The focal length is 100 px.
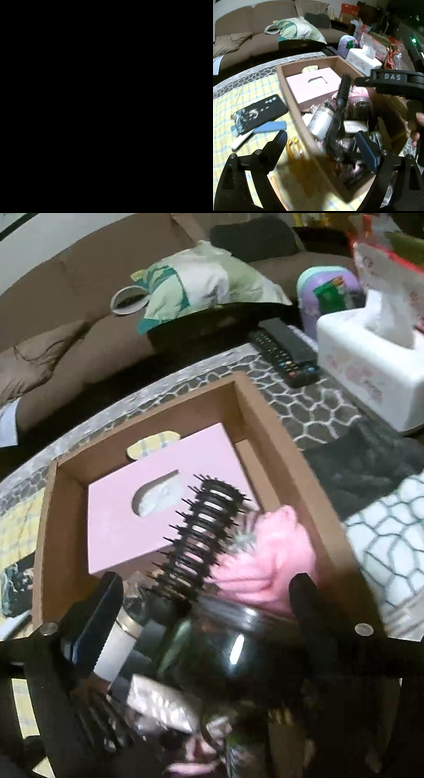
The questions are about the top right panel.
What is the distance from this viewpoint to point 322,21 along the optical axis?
105.7 centimetres

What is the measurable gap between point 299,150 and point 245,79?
1.213 ft

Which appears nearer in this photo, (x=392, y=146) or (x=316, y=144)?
(x=316, y=144)

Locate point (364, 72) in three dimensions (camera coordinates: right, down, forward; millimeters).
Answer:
(213, -155, 417)

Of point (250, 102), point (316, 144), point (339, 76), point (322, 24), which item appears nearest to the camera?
point (316, 144)

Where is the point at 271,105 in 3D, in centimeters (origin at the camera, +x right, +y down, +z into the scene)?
(-13.4, -0.2, 26.2)

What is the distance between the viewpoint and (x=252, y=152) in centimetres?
19.0

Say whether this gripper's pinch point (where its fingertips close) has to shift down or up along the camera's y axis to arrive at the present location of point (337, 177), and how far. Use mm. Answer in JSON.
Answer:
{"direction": "down", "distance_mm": 71}

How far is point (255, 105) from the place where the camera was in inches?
9.71

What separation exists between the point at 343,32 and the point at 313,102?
4.455ft

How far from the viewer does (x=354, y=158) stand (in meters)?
0.157

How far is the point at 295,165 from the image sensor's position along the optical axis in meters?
0.195

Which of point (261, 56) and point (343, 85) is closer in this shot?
point (343, 85)

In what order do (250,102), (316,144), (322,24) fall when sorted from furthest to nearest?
(322,24) → (250,102) → (316,144)

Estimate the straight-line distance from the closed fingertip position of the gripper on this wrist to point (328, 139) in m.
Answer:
0.074

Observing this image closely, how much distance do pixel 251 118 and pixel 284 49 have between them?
80.8cm

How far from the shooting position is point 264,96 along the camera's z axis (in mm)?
302

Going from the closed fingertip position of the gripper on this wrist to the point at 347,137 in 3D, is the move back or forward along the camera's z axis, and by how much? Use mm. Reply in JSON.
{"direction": "forward", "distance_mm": 61}

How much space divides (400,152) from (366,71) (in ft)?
1.216

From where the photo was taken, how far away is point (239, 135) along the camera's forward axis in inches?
7.48

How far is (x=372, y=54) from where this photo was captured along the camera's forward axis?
37.4cm

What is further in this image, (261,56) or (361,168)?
(261,56)

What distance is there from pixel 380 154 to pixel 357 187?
0.108 meters

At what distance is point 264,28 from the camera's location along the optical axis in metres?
0.860

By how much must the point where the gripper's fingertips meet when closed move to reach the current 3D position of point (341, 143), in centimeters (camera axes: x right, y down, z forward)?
(4.2, 4.2, 5.5)

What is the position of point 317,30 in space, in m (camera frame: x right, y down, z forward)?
(-0.016, -0.722, 0.775)

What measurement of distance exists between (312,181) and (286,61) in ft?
1.598
